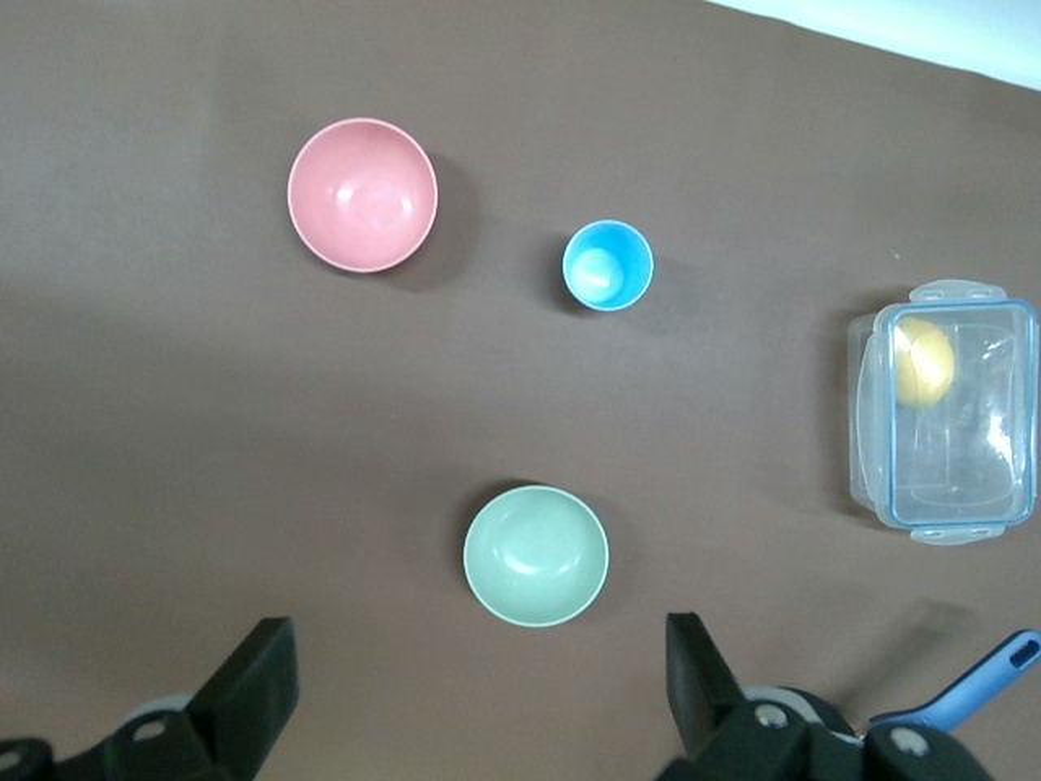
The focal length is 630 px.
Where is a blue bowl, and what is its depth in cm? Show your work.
Position in the image: (609, 259)
Edge pixels: (563, 265), (653, 265)
Span in pixels = 653 − 563 = 90 px
Physical span ≈ 8.2 cm
Depth = focal length × physical span ÷ span in pixels = 630 × 8.2 ÷ 90 = 57.4 cm
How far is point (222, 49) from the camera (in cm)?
60.1
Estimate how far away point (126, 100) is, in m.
0.606
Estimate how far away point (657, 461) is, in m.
0.630
